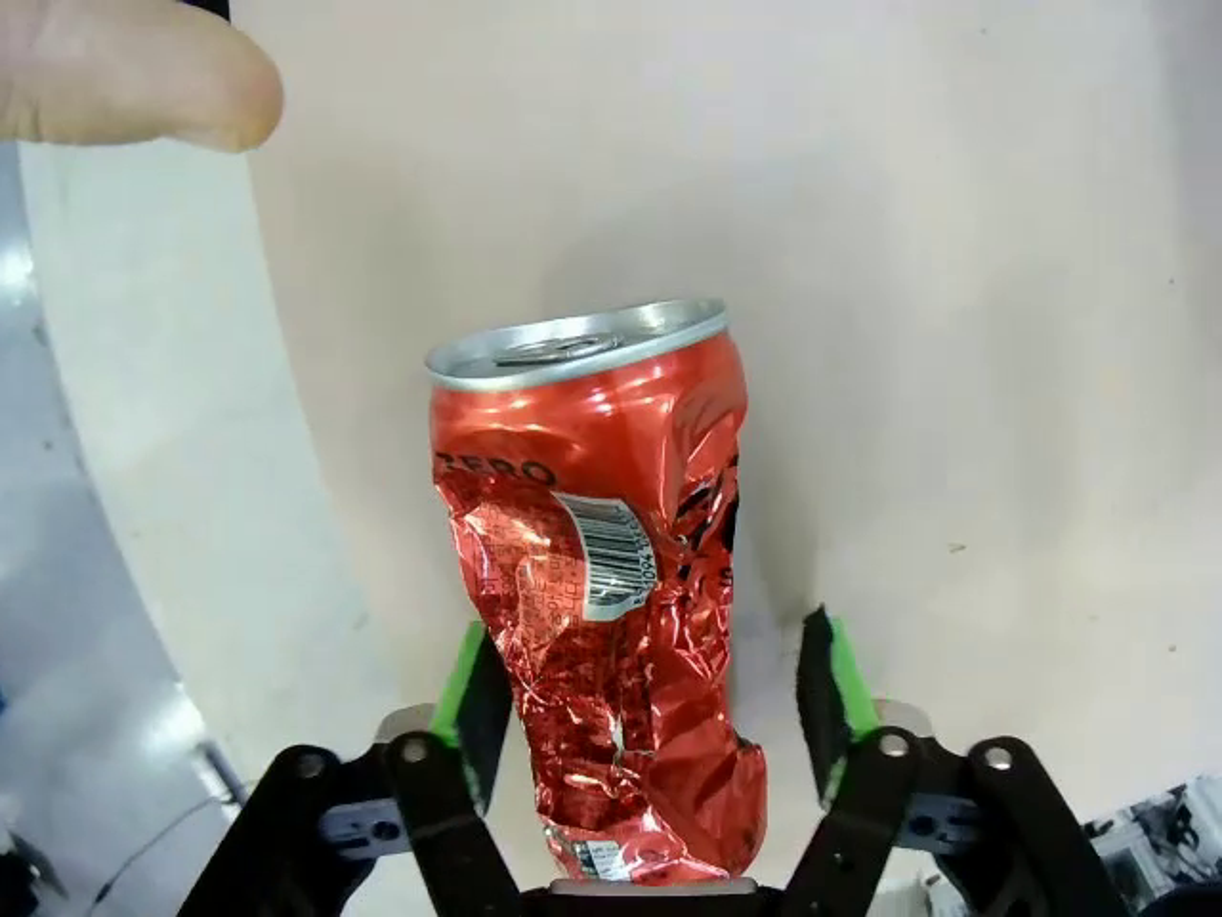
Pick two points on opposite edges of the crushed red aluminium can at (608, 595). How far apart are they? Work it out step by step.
Real size ≈ 4.7 cm
Opposite edges: (475, 602), (732, 589)
Apparent size = √((732 − 475)² + (602 − 589)²) = 257 px
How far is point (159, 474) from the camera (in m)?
1.138
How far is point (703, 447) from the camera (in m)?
0.110
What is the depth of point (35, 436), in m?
1.091
